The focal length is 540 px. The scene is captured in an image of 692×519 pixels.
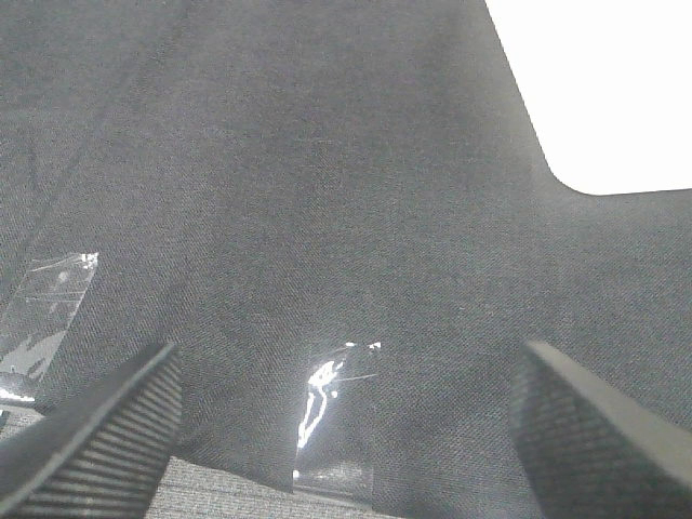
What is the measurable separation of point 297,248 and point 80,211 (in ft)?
0.54

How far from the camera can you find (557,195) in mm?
417

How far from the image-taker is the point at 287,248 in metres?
0.39

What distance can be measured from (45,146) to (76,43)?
0.13 metres

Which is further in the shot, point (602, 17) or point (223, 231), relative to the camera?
point (602, 17)

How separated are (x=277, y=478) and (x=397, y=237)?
0.18 m

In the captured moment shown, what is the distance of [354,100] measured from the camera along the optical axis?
18.72 inches

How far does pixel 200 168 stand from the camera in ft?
1.41

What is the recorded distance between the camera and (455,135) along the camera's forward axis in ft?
1.48

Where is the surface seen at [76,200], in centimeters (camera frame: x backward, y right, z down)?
(-41.2, -20.4, -3.0)

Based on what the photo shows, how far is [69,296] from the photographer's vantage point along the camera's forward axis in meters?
0.37

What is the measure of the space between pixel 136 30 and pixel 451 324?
1.337ft

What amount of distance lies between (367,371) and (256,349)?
0.236ft

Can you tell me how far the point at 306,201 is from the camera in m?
0.41

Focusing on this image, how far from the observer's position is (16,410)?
329 millimetres

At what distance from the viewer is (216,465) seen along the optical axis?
1.026 feet

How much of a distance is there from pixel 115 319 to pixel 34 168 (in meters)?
0.16

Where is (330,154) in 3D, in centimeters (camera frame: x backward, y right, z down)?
(-44.1, -1.3, -7.1)

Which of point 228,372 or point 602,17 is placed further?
point 602,17

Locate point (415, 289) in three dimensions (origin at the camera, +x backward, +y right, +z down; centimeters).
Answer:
(-37.4, 4.8, 3.3)

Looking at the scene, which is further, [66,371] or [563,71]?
[563,71]
